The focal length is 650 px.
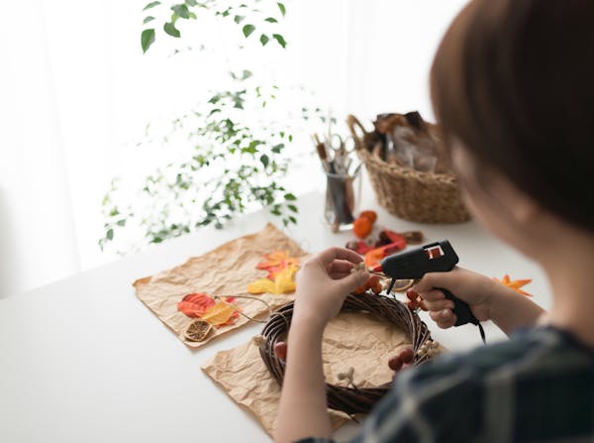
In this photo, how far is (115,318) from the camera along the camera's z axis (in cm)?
104

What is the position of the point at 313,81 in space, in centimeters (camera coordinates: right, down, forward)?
(5, -44, 203)

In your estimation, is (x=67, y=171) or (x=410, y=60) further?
(x=410, y=60)

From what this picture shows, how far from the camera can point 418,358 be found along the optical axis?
88 centimetres

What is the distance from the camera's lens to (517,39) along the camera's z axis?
1.42 ft

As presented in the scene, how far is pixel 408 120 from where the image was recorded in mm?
1327

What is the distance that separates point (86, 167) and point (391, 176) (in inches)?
30.4

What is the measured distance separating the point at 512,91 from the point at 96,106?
127cm

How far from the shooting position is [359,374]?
90cm

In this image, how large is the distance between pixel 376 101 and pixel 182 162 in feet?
2.68

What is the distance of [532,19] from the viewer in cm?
43

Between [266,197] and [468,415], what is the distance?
0.91 meters

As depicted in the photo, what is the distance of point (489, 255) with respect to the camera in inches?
47.6

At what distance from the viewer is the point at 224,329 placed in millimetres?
1014

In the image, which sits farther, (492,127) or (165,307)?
(165,307)

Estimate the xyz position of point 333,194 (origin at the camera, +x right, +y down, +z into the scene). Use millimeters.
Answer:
(71, -52, 1277)

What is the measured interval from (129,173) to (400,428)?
1.32m

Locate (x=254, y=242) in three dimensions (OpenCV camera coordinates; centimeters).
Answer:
(-8, 4, 123)

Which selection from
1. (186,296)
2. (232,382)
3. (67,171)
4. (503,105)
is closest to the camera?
(503,105)

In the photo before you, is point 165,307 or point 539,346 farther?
point 165,307

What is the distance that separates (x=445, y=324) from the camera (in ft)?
3.05

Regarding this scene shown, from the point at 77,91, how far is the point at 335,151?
0.64 meters

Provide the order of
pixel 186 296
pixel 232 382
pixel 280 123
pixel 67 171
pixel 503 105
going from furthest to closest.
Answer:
pixel 280 123, pixel 67 171, pixel 186 296, pixel 232 382, pixel 503 105
